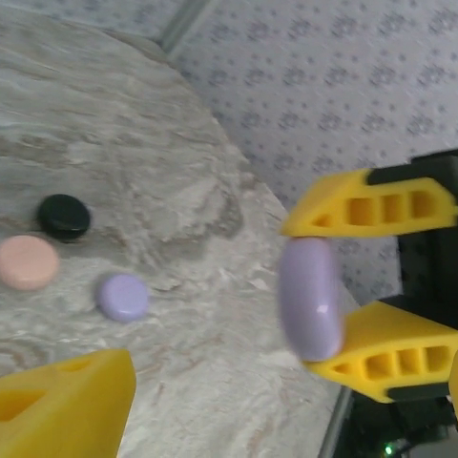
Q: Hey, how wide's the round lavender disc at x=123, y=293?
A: About 4.7 centimeters
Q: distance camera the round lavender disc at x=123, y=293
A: About 36.4 centimeters
